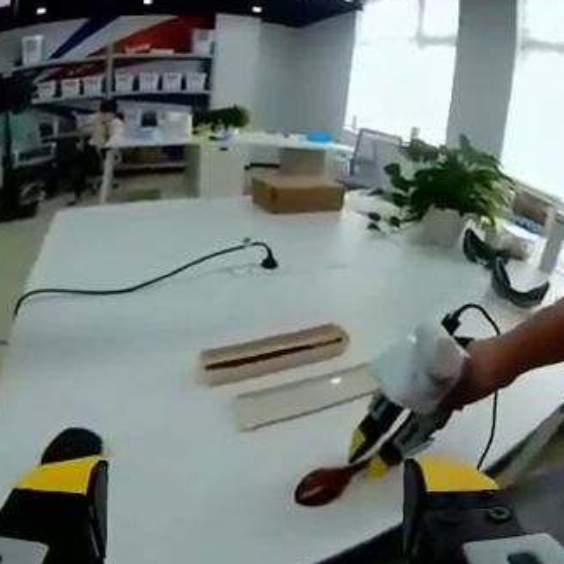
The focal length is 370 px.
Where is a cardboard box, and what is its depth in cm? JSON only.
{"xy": [279, 196], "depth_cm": 115.8}
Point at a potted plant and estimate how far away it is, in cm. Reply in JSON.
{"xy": [452, 187], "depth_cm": 101.6}
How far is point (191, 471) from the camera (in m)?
0.363
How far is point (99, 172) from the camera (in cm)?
404.4
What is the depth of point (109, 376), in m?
0.472
